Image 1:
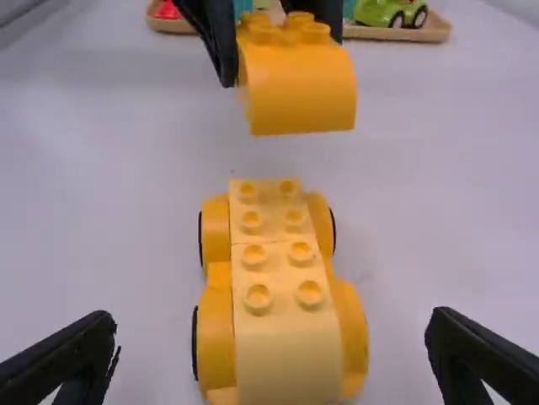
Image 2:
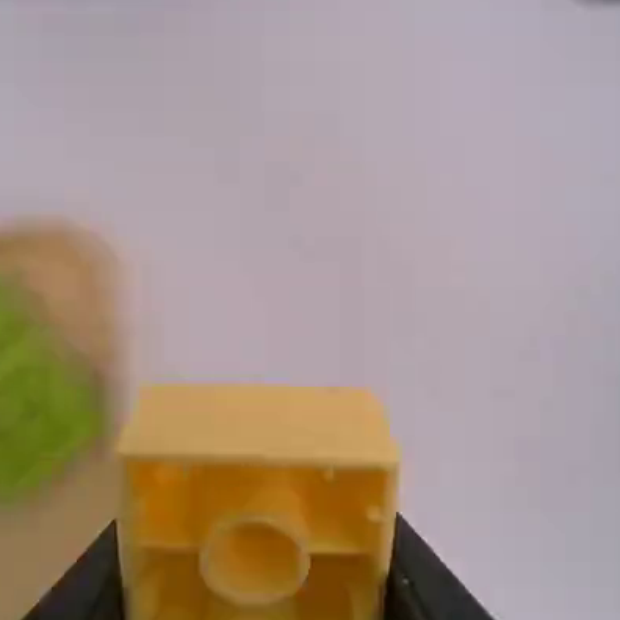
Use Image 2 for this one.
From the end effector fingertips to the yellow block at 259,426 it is 2.5 centimeters.
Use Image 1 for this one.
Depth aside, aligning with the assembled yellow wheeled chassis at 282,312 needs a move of 0.3 centimeters to the right and 0.1 centimeters up.
